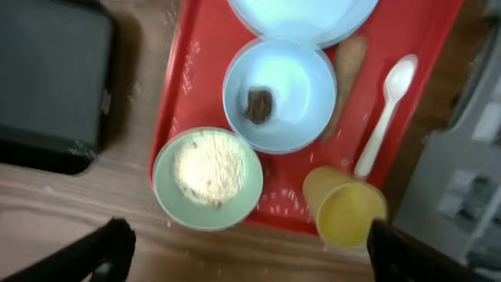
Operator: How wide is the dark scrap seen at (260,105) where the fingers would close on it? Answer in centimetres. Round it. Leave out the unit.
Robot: 3
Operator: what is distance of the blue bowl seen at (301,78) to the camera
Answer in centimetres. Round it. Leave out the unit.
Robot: 29
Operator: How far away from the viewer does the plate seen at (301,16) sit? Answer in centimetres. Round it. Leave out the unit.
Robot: 29
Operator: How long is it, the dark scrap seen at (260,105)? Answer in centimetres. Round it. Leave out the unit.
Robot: 4
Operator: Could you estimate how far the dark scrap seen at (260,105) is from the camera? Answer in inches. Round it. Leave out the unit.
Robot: 11
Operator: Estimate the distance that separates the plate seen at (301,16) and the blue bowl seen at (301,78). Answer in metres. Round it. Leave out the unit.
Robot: 0.07
